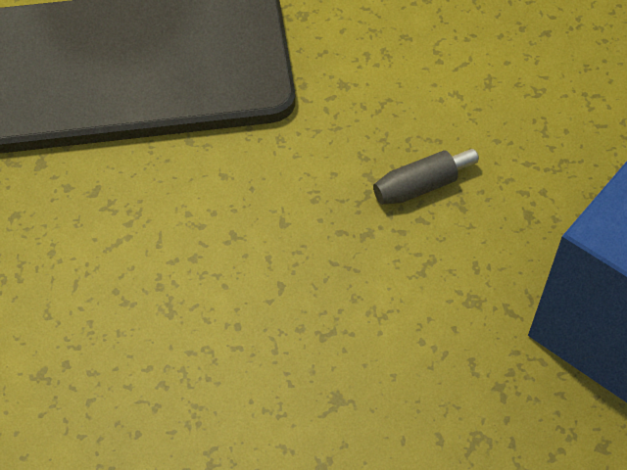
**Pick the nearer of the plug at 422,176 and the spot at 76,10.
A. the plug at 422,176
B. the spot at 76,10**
A

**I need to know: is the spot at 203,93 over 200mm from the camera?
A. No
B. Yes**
B

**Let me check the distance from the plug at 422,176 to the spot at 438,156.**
10mm

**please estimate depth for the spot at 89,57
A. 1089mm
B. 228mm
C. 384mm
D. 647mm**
C

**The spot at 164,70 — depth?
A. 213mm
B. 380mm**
B

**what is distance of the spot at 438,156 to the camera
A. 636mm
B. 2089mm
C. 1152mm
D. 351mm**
D

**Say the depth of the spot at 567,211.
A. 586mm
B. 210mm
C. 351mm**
C

